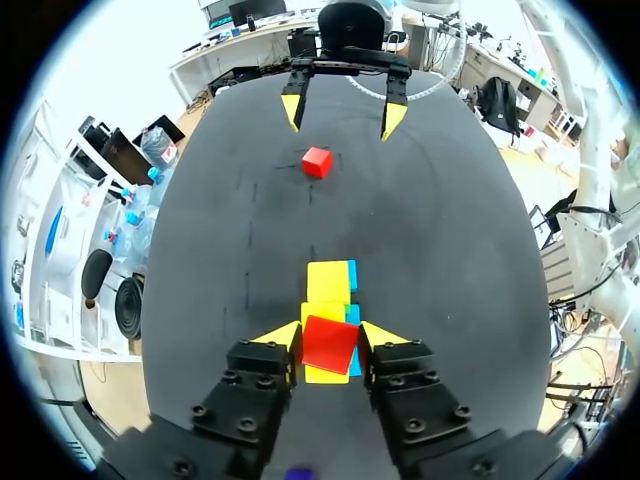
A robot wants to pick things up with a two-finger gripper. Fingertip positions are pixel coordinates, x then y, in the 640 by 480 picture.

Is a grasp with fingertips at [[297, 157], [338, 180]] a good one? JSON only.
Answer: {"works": true}

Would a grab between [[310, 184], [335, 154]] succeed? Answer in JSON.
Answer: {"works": true}

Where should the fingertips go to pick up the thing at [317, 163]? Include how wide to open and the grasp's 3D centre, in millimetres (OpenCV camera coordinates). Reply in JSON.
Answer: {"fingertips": [[295, 174], [339, 159]], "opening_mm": 69, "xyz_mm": [-17, -114, 292]}

